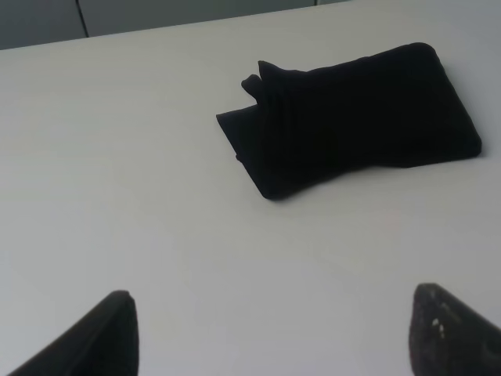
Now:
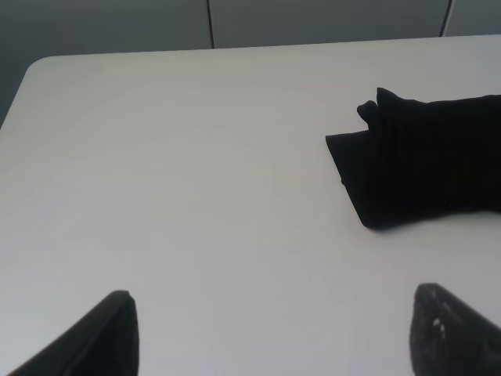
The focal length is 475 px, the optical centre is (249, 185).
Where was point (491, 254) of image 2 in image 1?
[383, 205]
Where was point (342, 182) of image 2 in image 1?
[237, 158]
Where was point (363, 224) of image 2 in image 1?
[264, 196]
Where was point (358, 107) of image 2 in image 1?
[242, 82]
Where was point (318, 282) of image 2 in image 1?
[228, 261]
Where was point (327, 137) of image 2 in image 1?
[218, 116]
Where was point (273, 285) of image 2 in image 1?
[183, 273]
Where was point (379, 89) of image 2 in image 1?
[260, 62]
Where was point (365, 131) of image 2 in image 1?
[254, 105]
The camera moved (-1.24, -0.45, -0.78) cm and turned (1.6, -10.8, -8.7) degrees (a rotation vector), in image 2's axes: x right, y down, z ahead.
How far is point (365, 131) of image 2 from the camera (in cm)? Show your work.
In image 1: (254, 105)
Lens distortion: small
Without the rotation = (254, 105) rotated by (-1.6, 10.8, 8.7) degrees = (356, 126)
Parallax in x = 356 − 365 = -9 px, too small to triangulate
Depth by eye ≈ 55.7 cm
